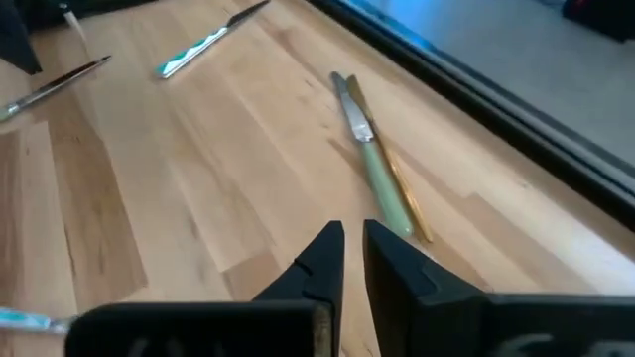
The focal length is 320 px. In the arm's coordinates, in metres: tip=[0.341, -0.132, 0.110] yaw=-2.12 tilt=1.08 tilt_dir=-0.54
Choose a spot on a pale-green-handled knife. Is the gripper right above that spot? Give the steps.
Pale-green-handled knife: at (382, 182)
Where the gripper would land: (344, 335)
Gap right in the picture ~ 0.036 m
Gap up in the picture ~ 0.117 m
Picture right, in the arm's axes = (cos(yaw), sin(yaw)) = (cos(-2.12), sin(-2.12)) = (-0.522, -0.853)
Picture up, in the arm's axes = (-sin(yaw), cos(yaw)) = (0.853, -0.522)
Move = gap right * picture right + gap up * picture up = 0.036 * (-0.522, -0.853) + 0.117 * (0.853, -0.522) = (0.081, -0.092) m
Goal = tip + move = (0.341, -0.132) + (0.081, -0.092) = (0.422, -0.224) m
Distance to move = sqrt(0.081**2 + (-0.092)**2) = 0.123 m
Lined up (within 0.02 m)? 0.123 >= 0.02, so no
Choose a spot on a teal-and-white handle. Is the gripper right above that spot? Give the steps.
Teal-and-white handle: at (166, 69)
Where the gripper would land: (344, 335)
Gap right in the picture ~ -0.193 m
Gap up in the picture ~ 0.276 m
Picture right, in the arm's axes = (cos(yaw), sin(yaw)) = (cos(-2.12), sin(-2.12)) = (-0.522, -0.853)
Picture up, in the arm's axes = (-sin(yaw), cos(yaw)) = (0.853, -0.522)
Move = gap right * picture right + gap up * picture up = -0.193 * (-0.522, -0.853) + 0.276 * (0.853, -0.522) = (0.336, 0.021) m
Goal = tip + move = (0.341, -0.132) + (0.336, 0.021) = (0.677, -0.111) m
Distance to move = sqrt(0.336**2 + 0.021**2) = 0.337 m
Lined up (within 0.02 m)? 0.337 >= 0.02, so no
